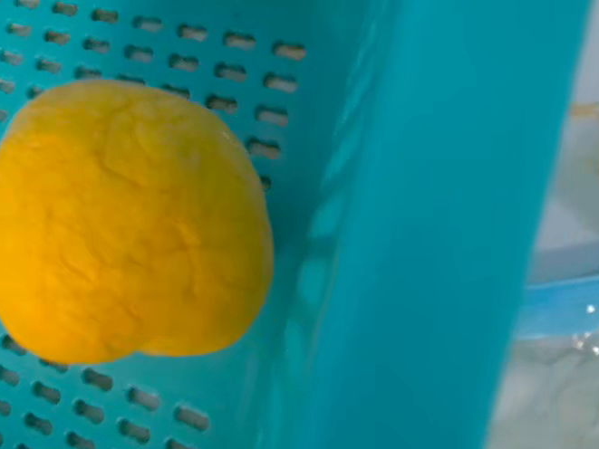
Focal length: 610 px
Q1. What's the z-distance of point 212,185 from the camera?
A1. 4.4 in.

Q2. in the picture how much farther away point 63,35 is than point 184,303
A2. 2.2 in.

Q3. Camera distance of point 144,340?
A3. 4.3 in.

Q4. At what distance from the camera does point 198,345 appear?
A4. 4.6 in.

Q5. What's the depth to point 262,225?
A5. 4.7 in.

